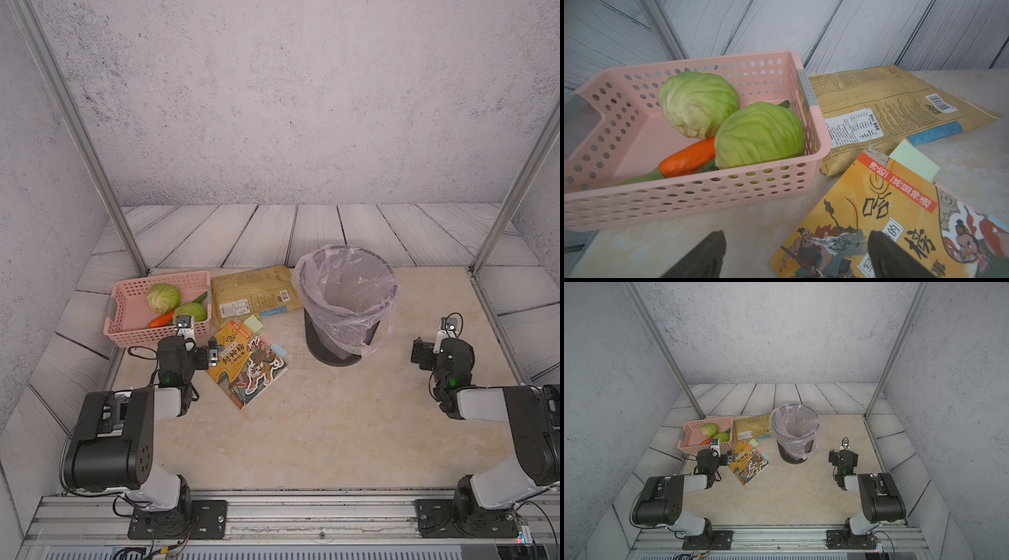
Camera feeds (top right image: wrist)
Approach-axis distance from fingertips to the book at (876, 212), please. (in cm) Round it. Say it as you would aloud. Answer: Five centimetres
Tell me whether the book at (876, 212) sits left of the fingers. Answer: No
